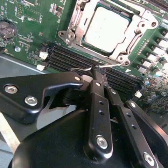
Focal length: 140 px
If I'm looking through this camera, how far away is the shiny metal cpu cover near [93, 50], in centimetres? 18.0cm
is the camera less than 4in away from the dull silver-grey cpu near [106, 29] no
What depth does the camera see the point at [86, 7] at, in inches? 5.8in
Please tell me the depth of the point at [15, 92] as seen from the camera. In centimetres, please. 7.4cm
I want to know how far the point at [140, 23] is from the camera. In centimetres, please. 15.1cm
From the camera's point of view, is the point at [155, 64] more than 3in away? yes
